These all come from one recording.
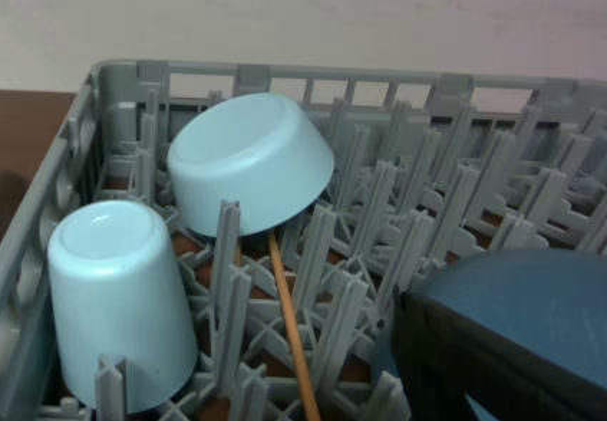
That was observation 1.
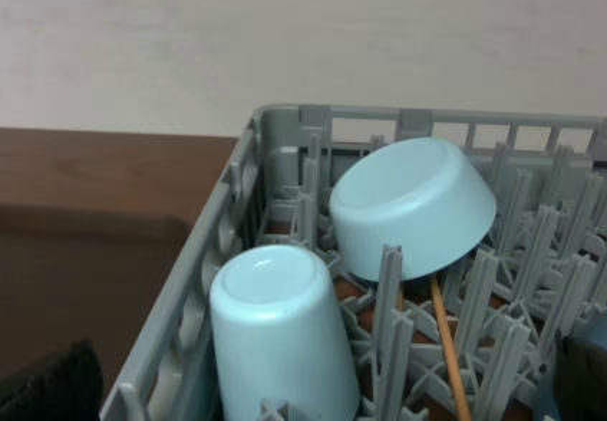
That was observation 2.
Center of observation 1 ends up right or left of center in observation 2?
right
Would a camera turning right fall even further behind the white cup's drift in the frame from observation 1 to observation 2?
no
